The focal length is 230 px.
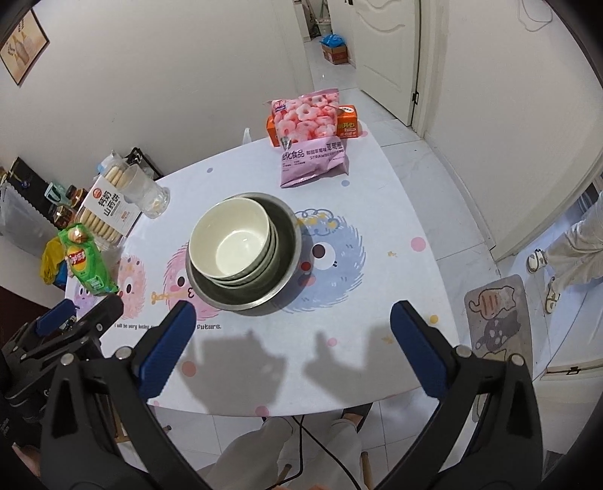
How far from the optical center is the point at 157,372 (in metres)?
0.067

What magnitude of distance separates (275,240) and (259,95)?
90.3 cm

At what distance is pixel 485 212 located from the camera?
869mm

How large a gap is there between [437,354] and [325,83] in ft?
7.695

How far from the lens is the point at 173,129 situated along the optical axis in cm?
95.5

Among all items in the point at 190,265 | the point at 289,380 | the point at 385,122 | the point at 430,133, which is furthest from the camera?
the point at 385,122

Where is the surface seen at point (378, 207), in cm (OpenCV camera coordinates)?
(14.3, -4.8, 36.0)

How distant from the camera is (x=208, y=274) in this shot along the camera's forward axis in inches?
10.29

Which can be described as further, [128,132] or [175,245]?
[128,132]

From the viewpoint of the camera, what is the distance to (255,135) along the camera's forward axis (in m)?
1.120

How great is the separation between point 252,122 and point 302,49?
0.446 m

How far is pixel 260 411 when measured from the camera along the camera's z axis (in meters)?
0.260

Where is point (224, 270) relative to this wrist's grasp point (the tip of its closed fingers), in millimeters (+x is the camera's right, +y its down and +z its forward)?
(-93, 10, 179)

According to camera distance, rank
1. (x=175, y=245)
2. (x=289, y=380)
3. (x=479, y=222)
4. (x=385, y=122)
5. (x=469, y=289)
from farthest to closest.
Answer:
1. (x=385, y=122)
2. (x=479, y=222)
3. (x=469, y=289)
4. (x=175, y=245)
5. (x=289, y=380)

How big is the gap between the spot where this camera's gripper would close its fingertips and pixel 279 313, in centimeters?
20.8

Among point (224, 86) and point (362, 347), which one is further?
point (224, 86)

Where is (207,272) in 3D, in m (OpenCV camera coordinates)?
(-0.106, 0.046, 0.279)

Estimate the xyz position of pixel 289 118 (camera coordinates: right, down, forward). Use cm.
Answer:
(-0.3, -20.1, 36.0)

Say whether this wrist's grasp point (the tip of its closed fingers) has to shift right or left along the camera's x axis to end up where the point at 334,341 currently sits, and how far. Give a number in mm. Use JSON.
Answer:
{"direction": "right", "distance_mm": 57}

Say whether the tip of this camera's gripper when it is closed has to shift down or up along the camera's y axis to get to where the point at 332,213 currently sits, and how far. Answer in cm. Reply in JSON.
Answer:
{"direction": "up", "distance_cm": 7.4}

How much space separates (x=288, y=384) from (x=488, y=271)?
113.6 cm

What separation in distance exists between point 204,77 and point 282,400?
3.599 feet

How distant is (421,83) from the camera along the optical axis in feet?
3.189

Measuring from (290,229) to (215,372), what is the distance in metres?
0.250

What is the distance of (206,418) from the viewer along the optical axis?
828 millimetres

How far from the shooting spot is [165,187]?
1.691ft
